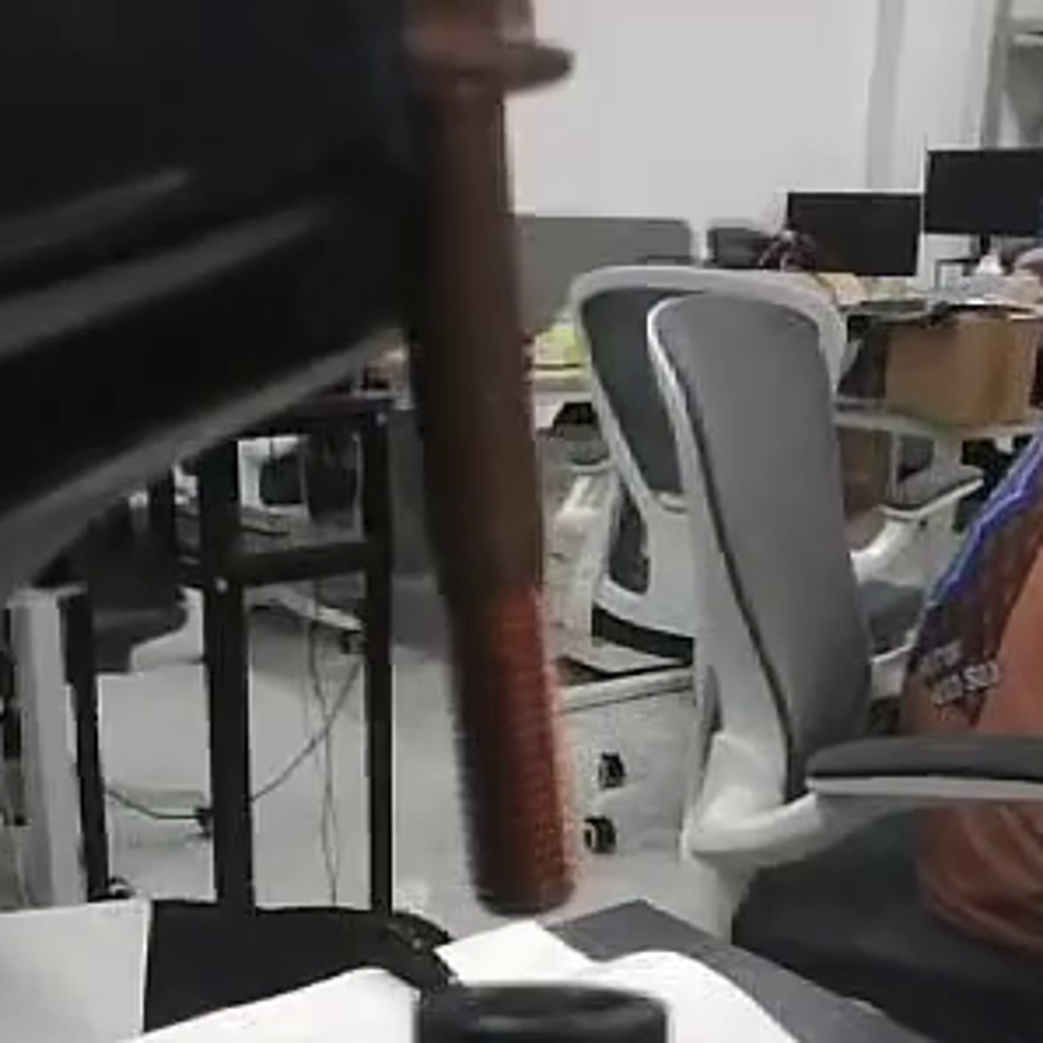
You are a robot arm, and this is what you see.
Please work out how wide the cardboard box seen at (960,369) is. 28.8 centimeters
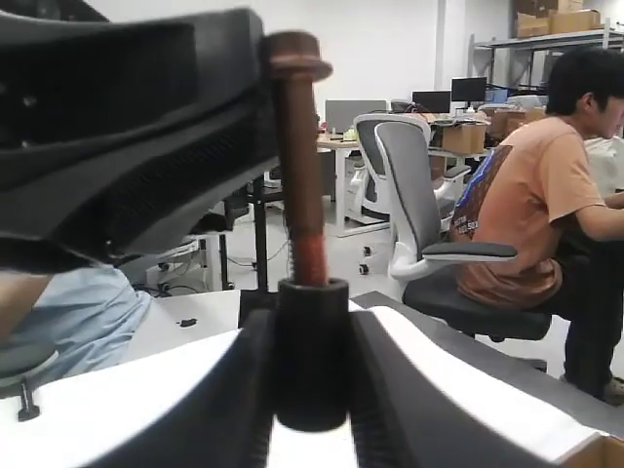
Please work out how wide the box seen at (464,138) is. 27.4 centimeters
